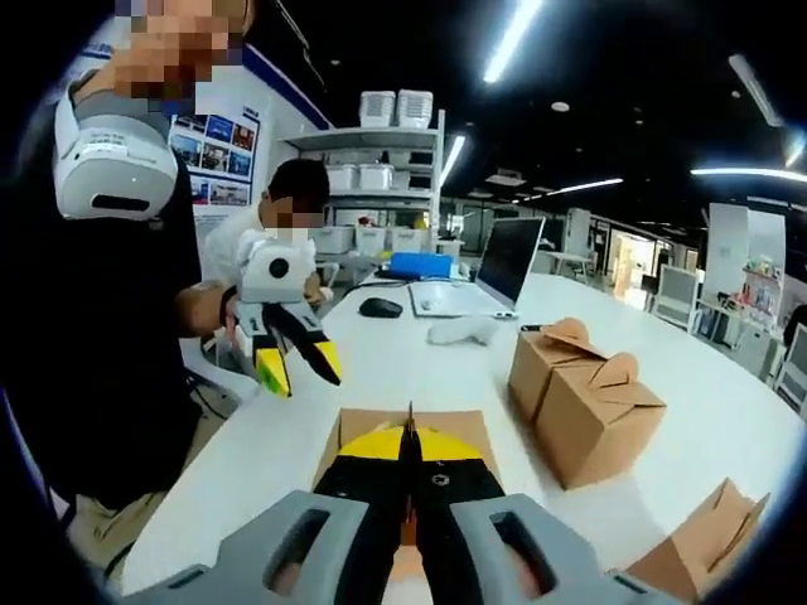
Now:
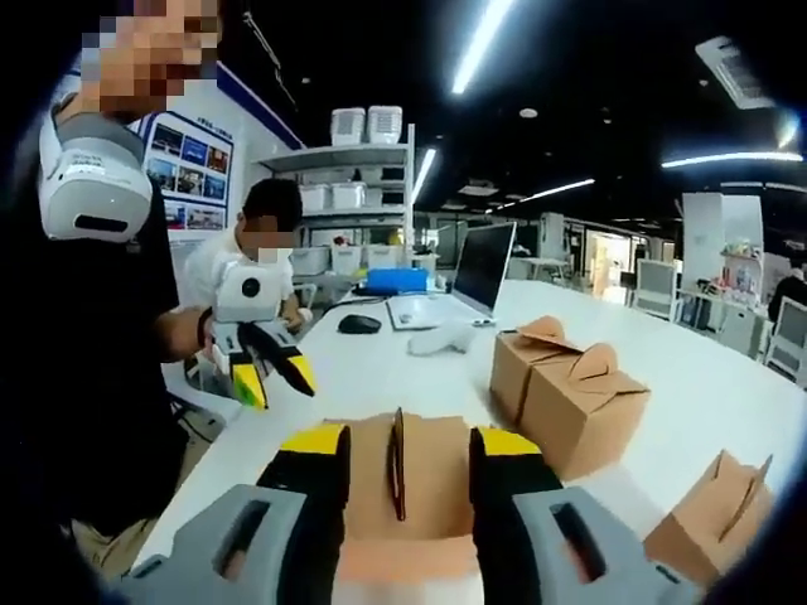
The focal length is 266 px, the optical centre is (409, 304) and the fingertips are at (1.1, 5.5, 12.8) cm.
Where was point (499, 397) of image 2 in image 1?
[518, 396]
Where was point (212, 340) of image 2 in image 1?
[235, 321]
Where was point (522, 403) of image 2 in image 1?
[540, 405]
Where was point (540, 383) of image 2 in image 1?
[560, 387]
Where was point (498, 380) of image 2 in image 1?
[518, 377]
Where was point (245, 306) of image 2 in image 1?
[271, 287]
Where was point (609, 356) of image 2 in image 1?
[631, 366]
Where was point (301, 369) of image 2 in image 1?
[327, 356]
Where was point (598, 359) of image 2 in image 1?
[619, 368]
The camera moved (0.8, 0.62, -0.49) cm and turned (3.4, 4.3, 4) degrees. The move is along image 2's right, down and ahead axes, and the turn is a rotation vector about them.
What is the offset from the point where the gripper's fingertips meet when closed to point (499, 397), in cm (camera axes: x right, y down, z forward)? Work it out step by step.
In image 1: (518, 396)
Lens distortion: small
Corrected for the turn = (518, 396) rotated by (-3.4, -4.3, -4) degrees = (504, 404)
Disparity in y = 404 - 397 = 7 px, too small to triangulate
Estimated depth: about 31.7 cm
Right of the camera: about 11.8 cm
Down from the camera: about 12.2 cm
From the fingertips = (right, down, depth) - fingertips = (11.8, 12.2, 31.7) - (1.1, 5.5, 12.8) = (10.7, 6.7, 18.9) cm
Between the fingers? no
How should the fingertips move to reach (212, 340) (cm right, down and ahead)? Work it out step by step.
In image 1: (235, 321)
Lens distortion: too large to triangulate
Estimated depth: about 22.6 cm
Right of the camera: about -21.1 cm
Down from the camera: about 4.0 cm
From the fingertips = (right, down, depth) - fingertips = (-21.1, 4.0, 22.6) - (1.1, 5.5, 12.8) = (-22.2, -1.5, 9.8) cm
Between the fingers? no
